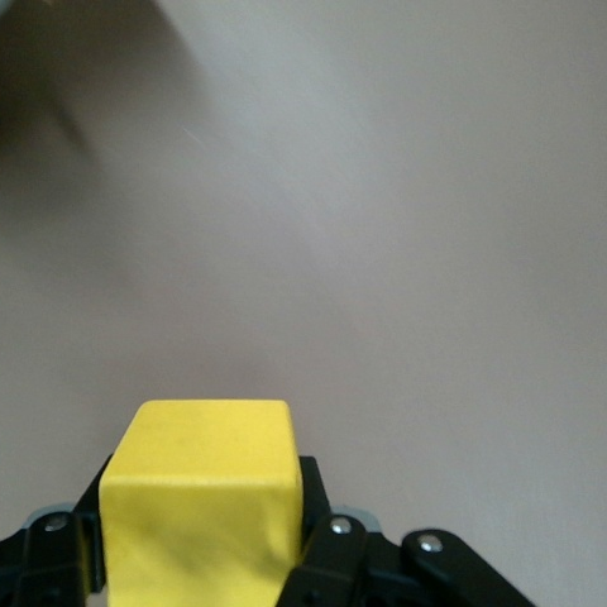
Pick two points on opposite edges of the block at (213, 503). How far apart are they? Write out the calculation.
Physical span ≈ 4.9 cm
Edges: (100, 503), (301, 503)
Apparent span = 301 - 100 = 201 px
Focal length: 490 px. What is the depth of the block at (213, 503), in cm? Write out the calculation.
Depth = focal length · physical span / apparent span = 490 · 4.9 / 201 = 11.9 cm
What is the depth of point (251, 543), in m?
0.118
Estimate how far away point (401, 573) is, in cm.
10.4
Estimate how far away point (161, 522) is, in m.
0.118
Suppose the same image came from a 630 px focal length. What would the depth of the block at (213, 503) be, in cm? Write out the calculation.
Depth = focal length · physical span / apparent span = 630 · 4.9 / 201 = 15.4 cm
